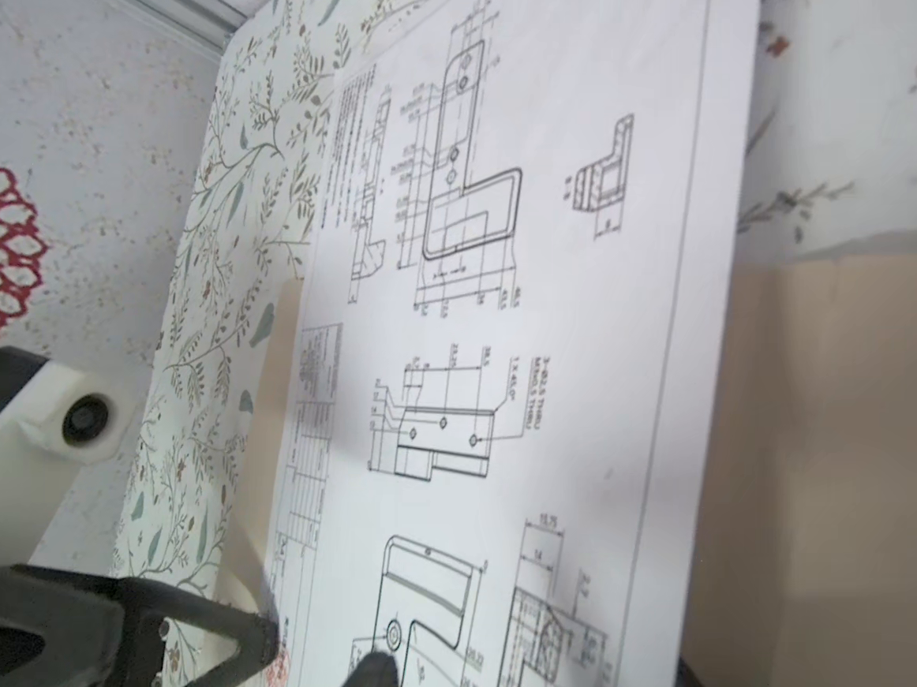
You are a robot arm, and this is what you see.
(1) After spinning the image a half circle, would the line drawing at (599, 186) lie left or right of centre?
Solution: left
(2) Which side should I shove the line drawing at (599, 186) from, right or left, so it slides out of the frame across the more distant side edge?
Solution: right
